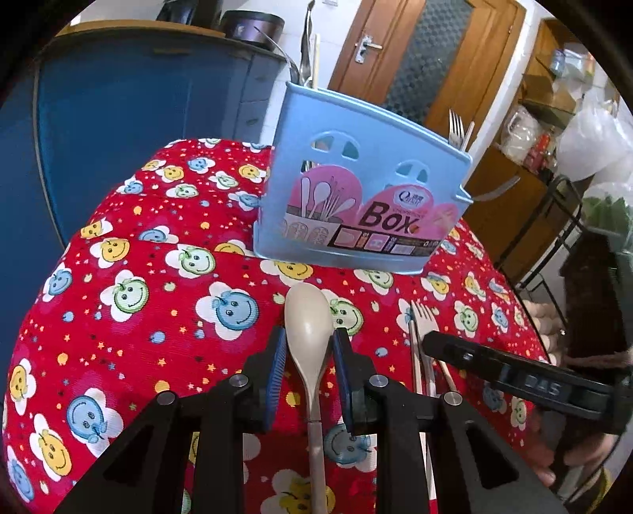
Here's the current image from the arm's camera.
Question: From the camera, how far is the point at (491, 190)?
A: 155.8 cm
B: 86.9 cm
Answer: B

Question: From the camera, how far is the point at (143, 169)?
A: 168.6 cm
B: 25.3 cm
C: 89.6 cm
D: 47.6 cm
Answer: B

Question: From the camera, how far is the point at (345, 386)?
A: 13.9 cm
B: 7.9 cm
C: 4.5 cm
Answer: B

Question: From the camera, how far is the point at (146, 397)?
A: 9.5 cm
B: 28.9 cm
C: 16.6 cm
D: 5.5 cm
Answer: A

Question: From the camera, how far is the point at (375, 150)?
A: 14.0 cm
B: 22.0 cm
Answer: A

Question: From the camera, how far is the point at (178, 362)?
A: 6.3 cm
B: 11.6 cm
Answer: B

